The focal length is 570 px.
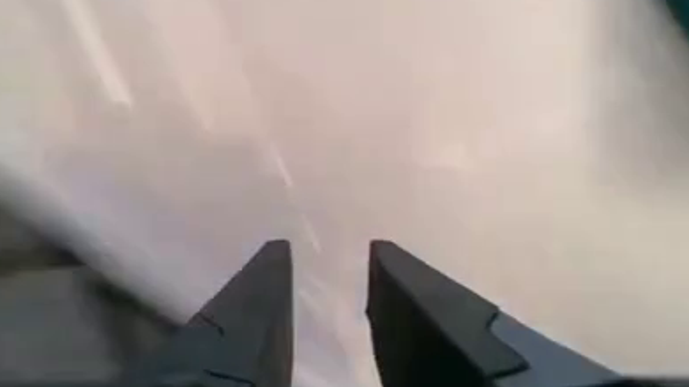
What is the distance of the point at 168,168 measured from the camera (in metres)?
0.284

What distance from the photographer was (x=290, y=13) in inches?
11.46

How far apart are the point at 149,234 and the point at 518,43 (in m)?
0.220

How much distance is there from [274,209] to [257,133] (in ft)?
0.132

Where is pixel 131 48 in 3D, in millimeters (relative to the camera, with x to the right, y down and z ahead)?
(-108, -74, 277)

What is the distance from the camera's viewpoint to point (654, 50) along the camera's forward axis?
1.082 ft

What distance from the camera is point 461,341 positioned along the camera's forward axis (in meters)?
0.069

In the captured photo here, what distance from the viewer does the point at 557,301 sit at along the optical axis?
0.327m

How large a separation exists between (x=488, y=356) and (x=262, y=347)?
0.025 m

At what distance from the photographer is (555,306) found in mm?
327

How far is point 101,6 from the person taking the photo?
27.3 centimetres

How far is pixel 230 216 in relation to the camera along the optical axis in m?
0.291

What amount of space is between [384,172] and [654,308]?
170 mm

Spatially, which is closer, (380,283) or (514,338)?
(514,338)

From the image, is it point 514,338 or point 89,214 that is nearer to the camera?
point 514,338

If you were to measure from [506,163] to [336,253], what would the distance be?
103mm

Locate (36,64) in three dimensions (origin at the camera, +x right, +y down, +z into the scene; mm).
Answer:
(-155, -65, 268)

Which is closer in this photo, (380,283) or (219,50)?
(380,283)

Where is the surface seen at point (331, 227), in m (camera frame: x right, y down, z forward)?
(-0.008, 0.017, 0.301)

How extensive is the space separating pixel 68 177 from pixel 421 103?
187 mm

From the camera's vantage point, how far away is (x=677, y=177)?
0.336 m

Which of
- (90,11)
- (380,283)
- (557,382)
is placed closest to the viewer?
(557,382)

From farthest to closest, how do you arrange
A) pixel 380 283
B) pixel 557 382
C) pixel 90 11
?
pixel 90 11
pixel 380 283
pixel 557 382
